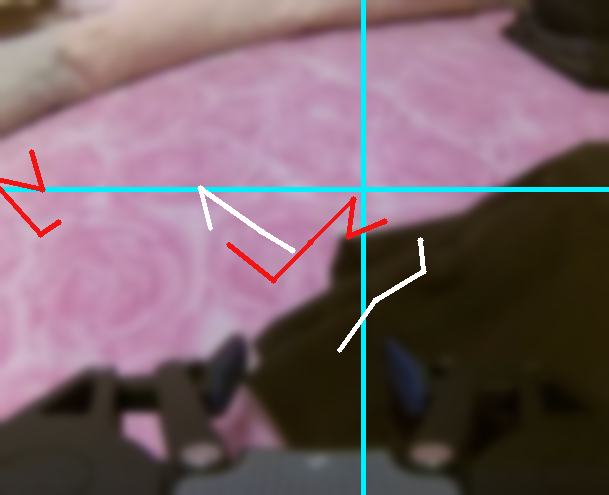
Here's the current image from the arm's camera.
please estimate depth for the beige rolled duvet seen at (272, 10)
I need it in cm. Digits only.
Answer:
50.6
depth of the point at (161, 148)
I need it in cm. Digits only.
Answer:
33.5
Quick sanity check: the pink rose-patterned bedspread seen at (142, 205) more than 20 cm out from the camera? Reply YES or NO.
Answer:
YES
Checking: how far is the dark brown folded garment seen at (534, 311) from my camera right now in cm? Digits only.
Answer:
15.4
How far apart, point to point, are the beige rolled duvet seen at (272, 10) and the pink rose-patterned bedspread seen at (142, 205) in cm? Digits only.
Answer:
39.9
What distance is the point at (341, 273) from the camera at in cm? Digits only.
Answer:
20.5
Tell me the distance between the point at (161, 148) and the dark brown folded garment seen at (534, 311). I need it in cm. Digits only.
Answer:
32.0
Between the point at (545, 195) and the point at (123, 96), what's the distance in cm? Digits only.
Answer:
45.4
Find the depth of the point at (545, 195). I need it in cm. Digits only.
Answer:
18.7
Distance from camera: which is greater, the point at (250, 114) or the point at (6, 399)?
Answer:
point at (250, 114)
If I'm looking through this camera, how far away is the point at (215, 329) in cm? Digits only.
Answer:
20.3
